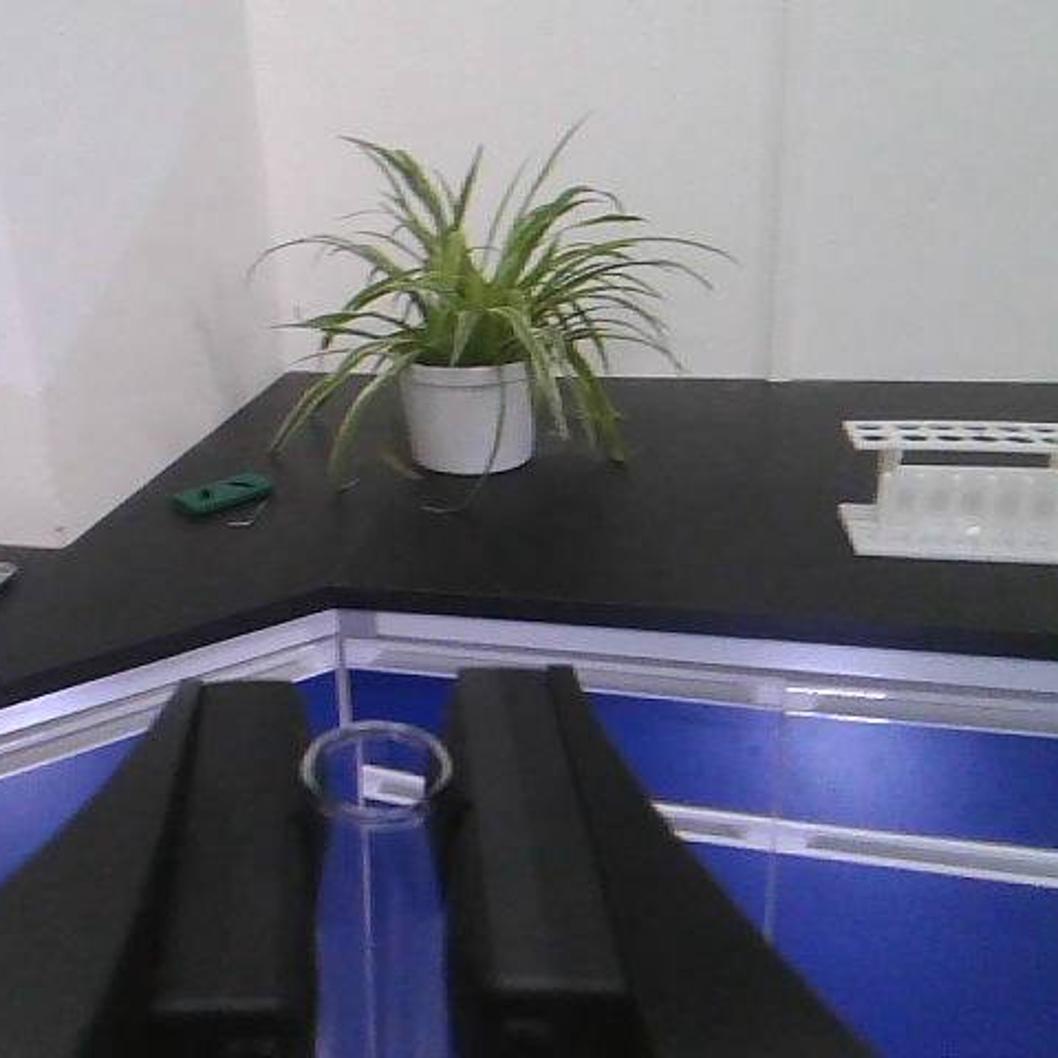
Input: is the white pot thinner than 60 mm across
Answer yes or no.
Output: No.
